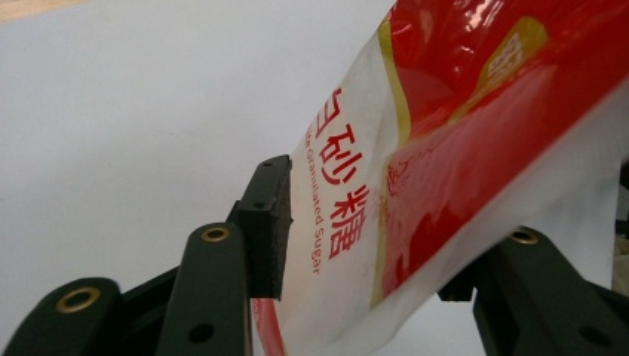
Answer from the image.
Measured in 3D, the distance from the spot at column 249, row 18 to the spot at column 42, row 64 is 19 cm.
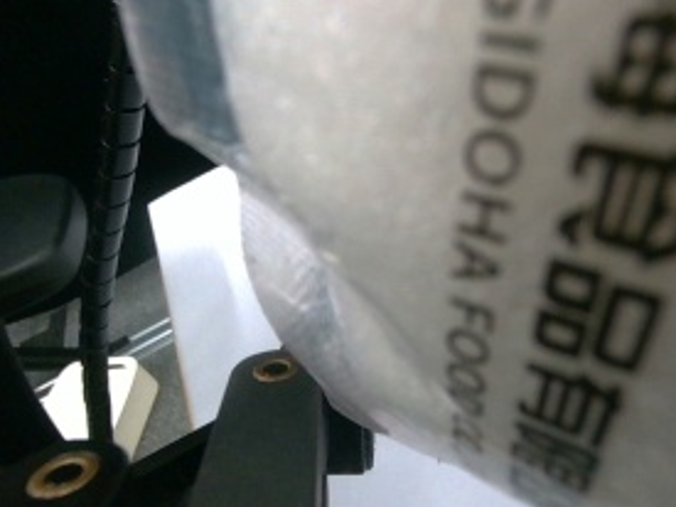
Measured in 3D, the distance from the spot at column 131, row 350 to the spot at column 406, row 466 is 123 cm.
